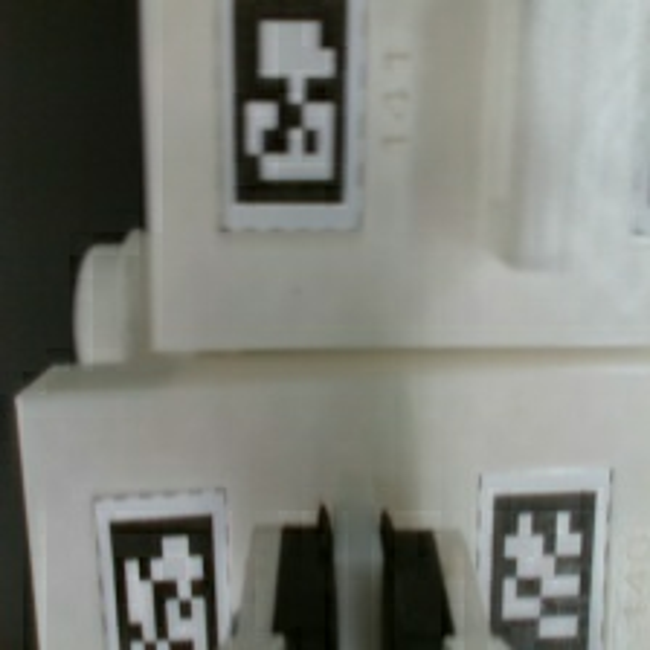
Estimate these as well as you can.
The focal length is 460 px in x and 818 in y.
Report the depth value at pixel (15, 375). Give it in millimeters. 147 millimeters
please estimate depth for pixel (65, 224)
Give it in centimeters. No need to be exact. 14 centimeters
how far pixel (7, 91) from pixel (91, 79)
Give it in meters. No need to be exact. 0.03 meters
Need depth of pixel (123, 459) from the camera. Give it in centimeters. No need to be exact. 11 centimeters
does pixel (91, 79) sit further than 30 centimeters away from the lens no
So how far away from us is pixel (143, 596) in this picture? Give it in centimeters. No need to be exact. 11 centimeters
